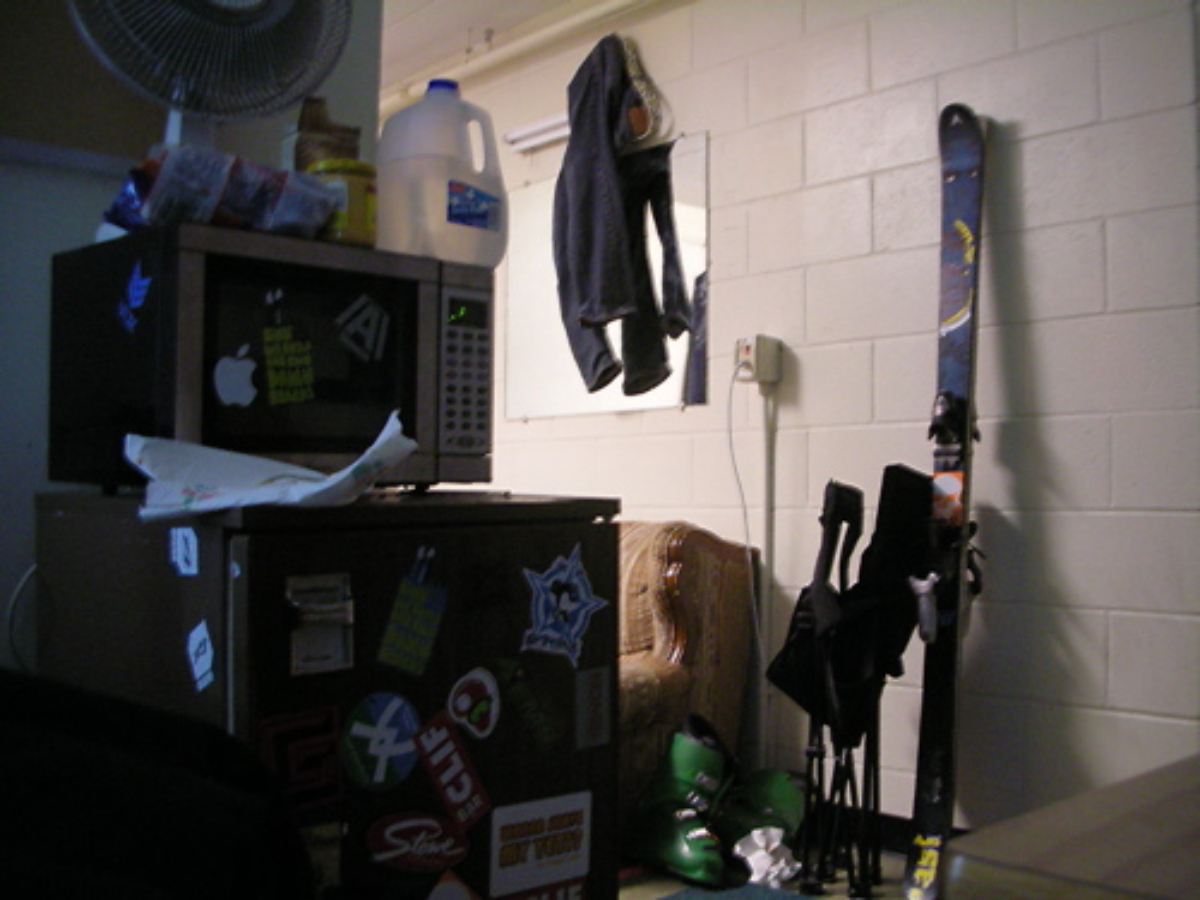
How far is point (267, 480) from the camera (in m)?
1.207
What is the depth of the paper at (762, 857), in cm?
262.9
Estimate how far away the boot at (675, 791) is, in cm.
265.2
